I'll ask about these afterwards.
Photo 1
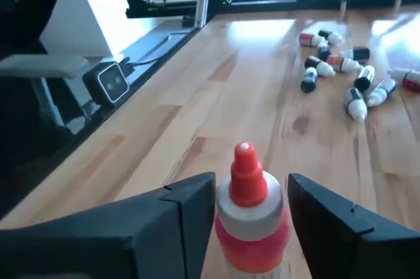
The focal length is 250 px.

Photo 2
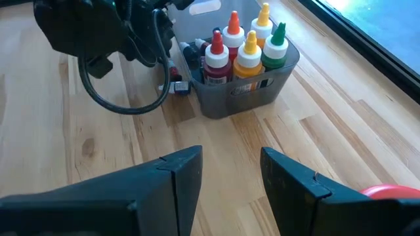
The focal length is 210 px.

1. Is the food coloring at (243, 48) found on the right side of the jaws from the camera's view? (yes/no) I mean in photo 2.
yes
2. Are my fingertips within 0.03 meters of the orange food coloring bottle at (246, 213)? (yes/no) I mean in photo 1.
yes
